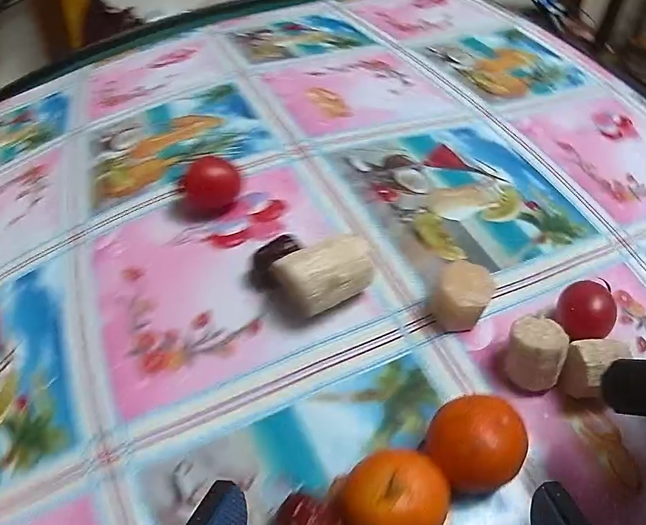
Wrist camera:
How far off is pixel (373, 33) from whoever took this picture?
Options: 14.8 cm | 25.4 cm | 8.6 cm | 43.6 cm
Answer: 43.6 cm
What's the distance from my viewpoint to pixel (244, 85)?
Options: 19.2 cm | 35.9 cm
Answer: 35.9 cm
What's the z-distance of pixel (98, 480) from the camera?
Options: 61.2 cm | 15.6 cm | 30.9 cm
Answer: 15.6 cm
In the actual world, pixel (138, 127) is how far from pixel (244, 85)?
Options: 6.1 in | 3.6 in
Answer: 3.6 in
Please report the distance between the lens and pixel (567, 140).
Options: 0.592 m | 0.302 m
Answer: 0.302 m
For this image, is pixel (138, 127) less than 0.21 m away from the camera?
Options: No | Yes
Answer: No
